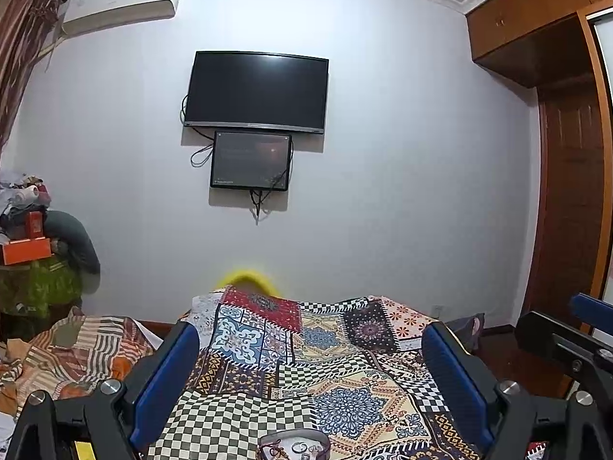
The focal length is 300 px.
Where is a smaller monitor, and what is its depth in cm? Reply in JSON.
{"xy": [246, 160], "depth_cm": 142.0}
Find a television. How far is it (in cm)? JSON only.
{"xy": [238, 90], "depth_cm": 135.7}
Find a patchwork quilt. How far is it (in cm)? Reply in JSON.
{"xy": [343, 370], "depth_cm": 59.3}
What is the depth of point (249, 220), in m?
1.549
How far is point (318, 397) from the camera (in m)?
0.491
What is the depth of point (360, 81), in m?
1.517
